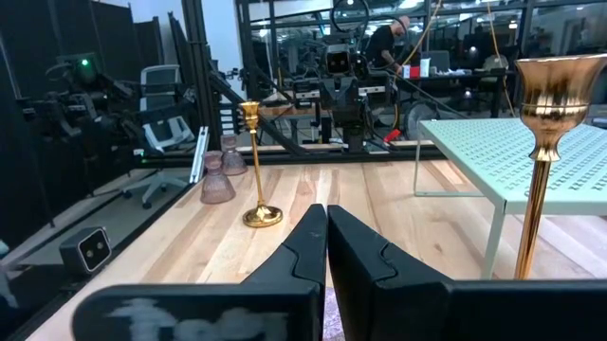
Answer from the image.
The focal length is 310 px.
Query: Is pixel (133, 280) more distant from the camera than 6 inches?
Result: yes
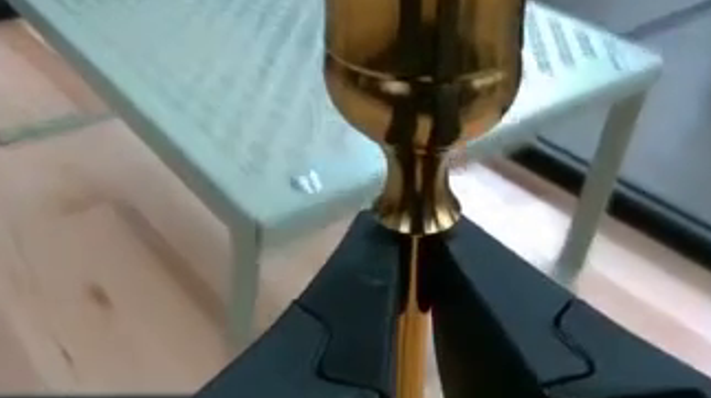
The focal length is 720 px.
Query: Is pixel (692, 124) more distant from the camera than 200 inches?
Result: no
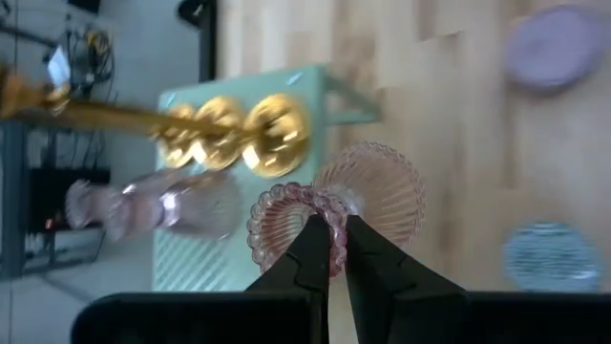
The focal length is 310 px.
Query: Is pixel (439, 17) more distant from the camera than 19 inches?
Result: no
